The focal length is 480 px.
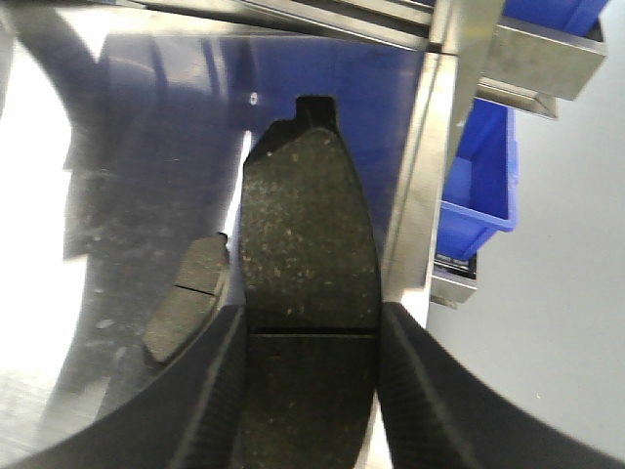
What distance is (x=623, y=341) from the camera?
121.5 cm

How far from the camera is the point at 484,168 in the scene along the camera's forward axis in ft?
3.885

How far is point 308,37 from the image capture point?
54.6 centimetres

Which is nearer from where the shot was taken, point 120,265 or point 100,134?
point 120,265

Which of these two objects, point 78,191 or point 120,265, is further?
point 78,191

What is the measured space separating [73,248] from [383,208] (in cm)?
24.4

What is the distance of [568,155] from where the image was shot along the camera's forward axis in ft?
5.341

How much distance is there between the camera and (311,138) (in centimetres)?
11.9

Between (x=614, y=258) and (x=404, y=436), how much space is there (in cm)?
154.6

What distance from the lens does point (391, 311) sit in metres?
0.121

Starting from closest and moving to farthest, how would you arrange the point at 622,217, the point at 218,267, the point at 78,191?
the point at 218,267 < the point at 78,191 < the point at 622,217

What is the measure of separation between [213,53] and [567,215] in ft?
4.297

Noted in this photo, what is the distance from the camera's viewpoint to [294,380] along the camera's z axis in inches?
4.86

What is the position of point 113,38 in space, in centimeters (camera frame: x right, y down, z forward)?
(-22.1, -20.3, 54.3)

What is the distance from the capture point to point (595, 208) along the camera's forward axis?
149.6 centimetres

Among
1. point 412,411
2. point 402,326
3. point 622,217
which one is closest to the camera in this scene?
point 412,411

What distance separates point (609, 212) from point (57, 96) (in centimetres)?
154.1

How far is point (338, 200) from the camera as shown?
0.120m

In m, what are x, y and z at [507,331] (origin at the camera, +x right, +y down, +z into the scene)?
(0.483, 0.276, 1.204)

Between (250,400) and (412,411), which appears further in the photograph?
(250,400)

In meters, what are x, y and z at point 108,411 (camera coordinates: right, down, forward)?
(-0.126, 0.119, 0.301)

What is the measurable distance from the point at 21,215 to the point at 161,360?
185 millimetres

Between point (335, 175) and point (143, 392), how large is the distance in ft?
0.213
